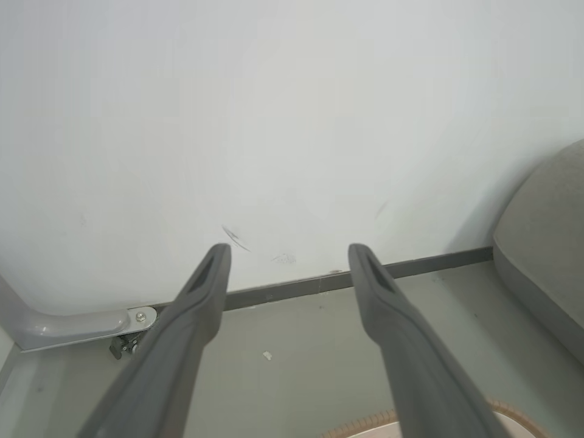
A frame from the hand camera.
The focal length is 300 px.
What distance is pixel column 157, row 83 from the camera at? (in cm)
33.5

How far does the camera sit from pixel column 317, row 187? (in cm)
46.9

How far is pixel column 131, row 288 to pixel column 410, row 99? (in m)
0.530

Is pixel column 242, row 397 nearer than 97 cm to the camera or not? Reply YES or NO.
YES

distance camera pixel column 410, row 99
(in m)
0.412

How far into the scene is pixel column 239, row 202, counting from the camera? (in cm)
45.5

